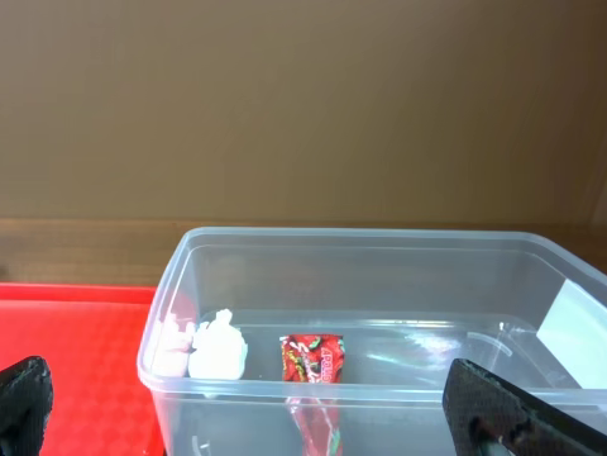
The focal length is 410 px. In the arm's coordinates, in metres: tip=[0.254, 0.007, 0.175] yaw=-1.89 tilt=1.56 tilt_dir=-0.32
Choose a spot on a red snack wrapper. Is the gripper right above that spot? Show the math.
Red snack wrapper: pixel (311, 352)
Going straight down, the gripper lands: below the picture
Gap right in the picture ≈ 0.055 m
Gap up in the picture ≈ 0.204 m
Picture right, in the arm's axes = (cos(yaw), sin(yaw)) = (cos(-1.89), sin(-1.89)) = (-0.314, -0.949)
Picture up, in the arm's axes = (-sin(yaw), cos(yaw)) = (0.949, -0.314)
Move = gap right · picture right + gap up · picture up = 0.055 · (-0.314, -0.949) + 0.204 · (0.949, -0.314) = (0.176, -0.116) m
Goal = tip + move = (0.254, 0.007) + (0.176, -0.116) = (0.430, -0.109) m
Length of the move = √(0.176² + (-0.116)²) = 0.211 m
Lined up (within 0.02 m)? 0.211 ≥ 0.02, so no
